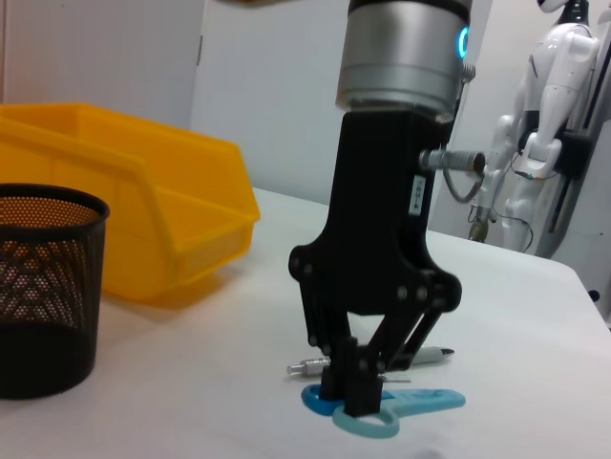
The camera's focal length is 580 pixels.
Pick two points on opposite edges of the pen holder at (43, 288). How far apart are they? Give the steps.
True size ≈ 12.8 cm
Edges: (54, 186), (54, 394)
Size in the image = 394 - 186 = 208 px
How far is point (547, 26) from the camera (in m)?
2.242
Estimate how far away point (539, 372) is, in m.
0.482
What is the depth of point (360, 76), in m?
0.285
